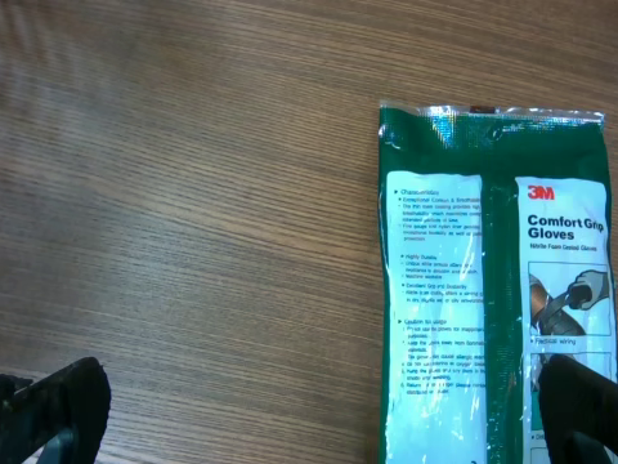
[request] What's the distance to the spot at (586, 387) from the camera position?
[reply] The depth is 7.6 centimeters.
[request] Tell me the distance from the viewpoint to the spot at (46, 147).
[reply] It's roughly 24.0 centimeters from the lens.
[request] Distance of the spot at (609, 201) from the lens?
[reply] The camera is 23.3 centimeters from the spot at (609, 201).
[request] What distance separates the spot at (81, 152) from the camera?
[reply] Maybe 24.0 centimeters.
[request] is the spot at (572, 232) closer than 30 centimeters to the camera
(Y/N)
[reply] Y.
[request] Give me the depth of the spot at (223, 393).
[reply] It's about 22.4 centimeters away.
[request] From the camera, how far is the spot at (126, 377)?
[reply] Estimated at 22.5 centimeters.
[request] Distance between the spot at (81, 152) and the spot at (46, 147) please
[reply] My estimate is 2.0 centimeters.
